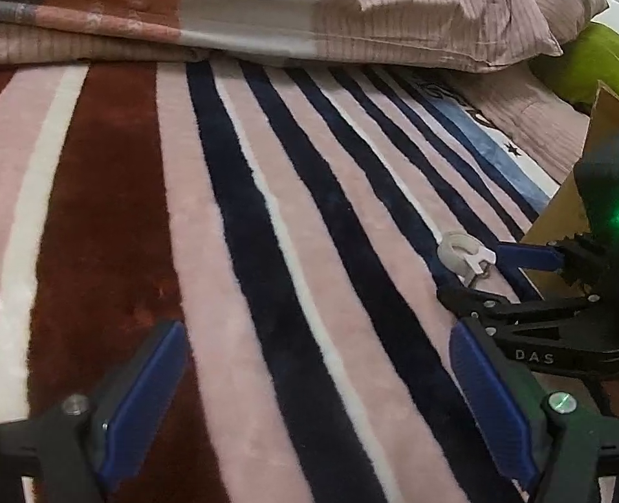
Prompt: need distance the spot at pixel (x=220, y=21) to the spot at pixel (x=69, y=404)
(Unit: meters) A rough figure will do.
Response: 0.40 m or so.

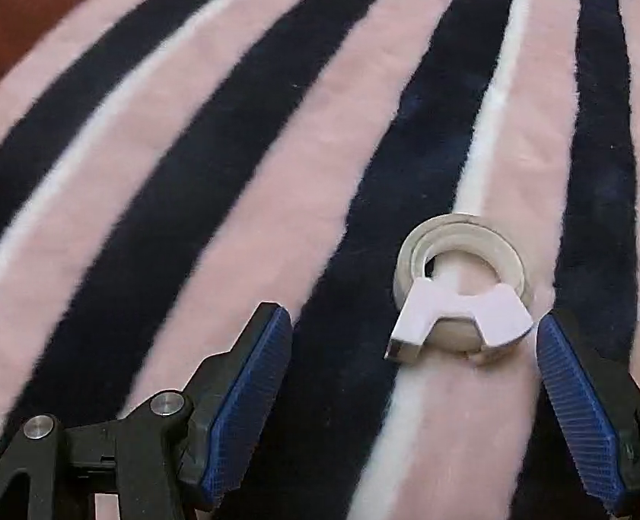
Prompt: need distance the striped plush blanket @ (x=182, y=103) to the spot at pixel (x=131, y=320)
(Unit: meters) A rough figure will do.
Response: 0.08 m or so.

